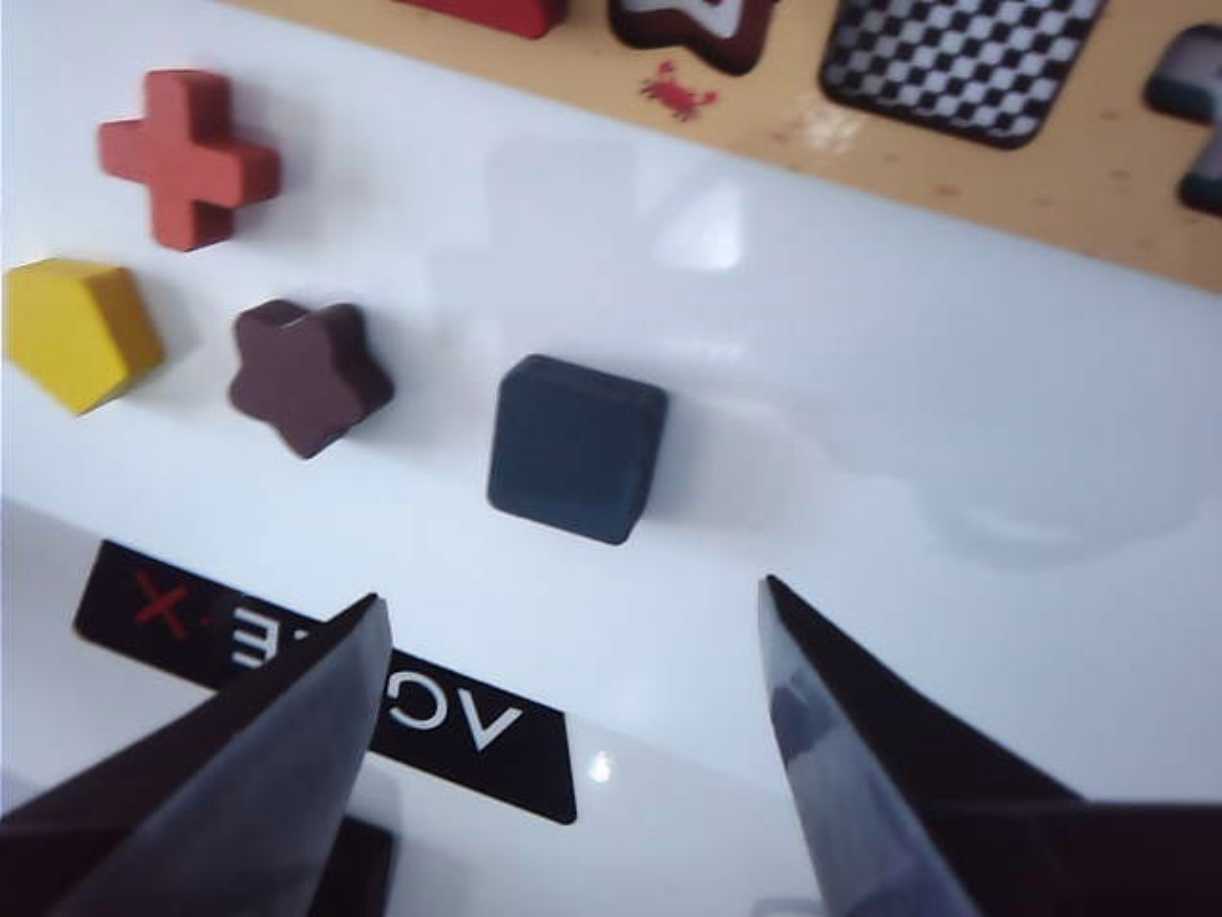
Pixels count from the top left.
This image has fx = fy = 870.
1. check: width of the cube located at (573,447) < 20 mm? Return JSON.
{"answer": false}
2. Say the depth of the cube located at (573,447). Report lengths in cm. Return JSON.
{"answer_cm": 17.3}
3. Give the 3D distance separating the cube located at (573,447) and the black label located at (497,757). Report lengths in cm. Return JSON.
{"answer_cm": 16.1}
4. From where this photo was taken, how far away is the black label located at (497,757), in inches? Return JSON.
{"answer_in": 11.5}
